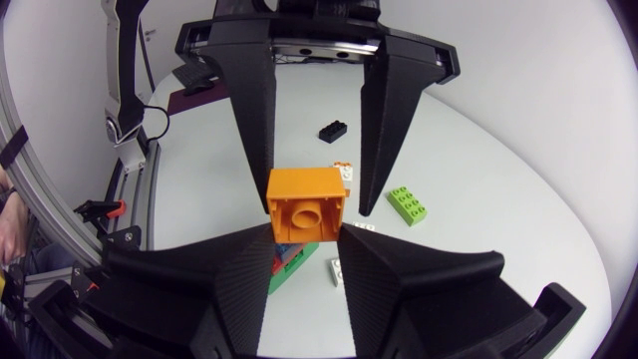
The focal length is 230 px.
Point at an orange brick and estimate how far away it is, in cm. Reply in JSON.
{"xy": [306, 203], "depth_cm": 10.0}
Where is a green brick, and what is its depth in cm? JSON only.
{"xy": [409, 203], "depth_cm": 32.0}
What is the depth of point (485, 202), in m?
0.34
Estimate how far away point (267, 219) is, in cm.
32.7
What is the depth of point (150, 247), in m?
0.26
